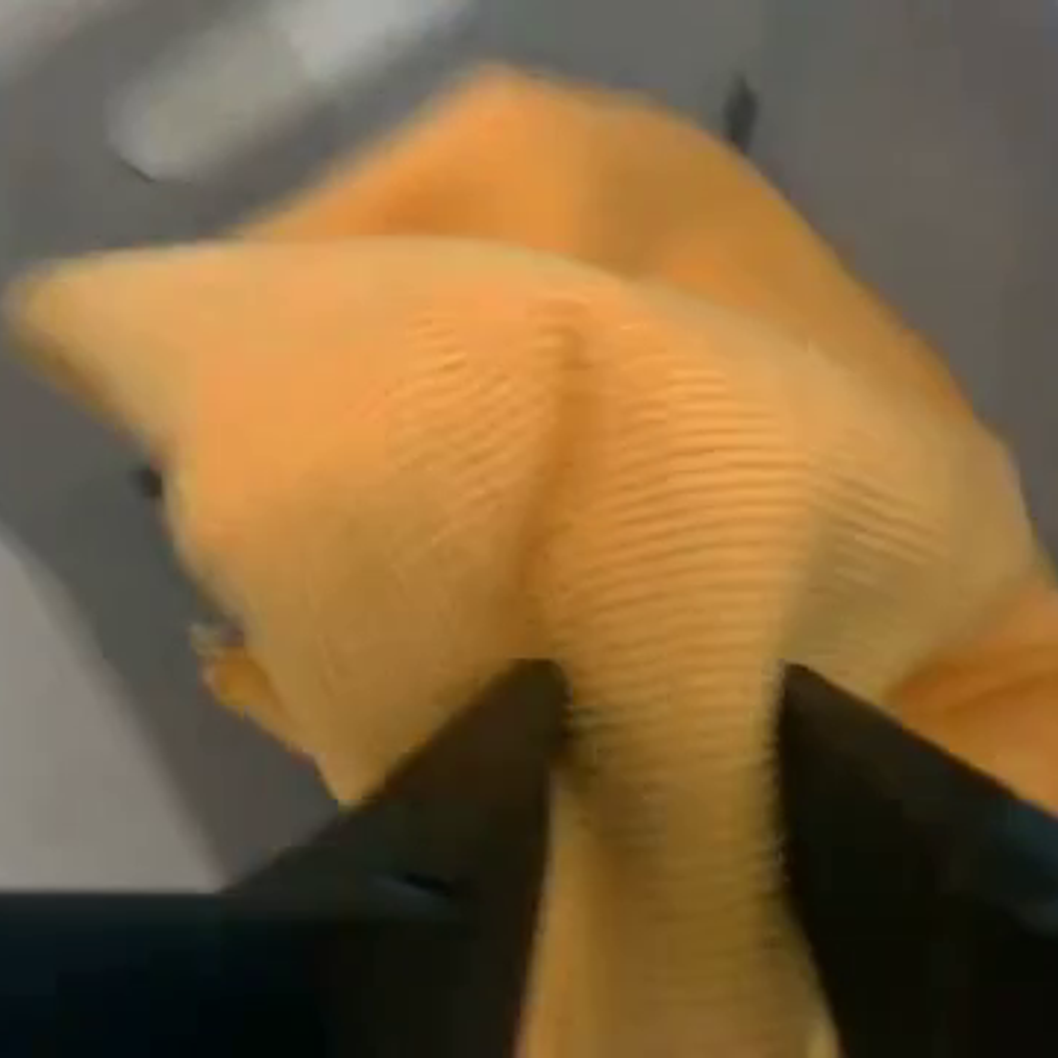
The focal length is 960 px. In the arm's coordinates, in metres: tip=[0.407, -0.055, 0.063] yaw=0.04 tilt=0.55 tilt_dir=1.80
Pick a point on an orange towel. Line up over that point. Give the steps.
Orange towel: at (648, 559)
Spot straight below the gripper: (670, 695)
Offset right in the image ≈ -0.002 m
Offset up in the image ≈ 0.012 m
Image right, in the arm's axes = (cos(yaw), sin(yaw)) = (cos(0.04), sin(0.04)) = (0.999, 0.040)
Image up, in the arm's axes = (-sin(yaw), cos(yaw)) = (-0.040, 0.999)
Move = offset right × image right + offset up × image up = -0.002 × (0.999, 0.040) + 0.012 × (-0.040, 0.999) = (-0.002, 0.012) m
Target = tip + move = (0.407, -0.055) + (-0.002, 0.012) = (0.405, -0.043) m
Length of the move = √((-0.002)² + 0.012²) = 0.012 m
Lined up before the move (within 0.02 m)? 0.012 < 0.02, so yes
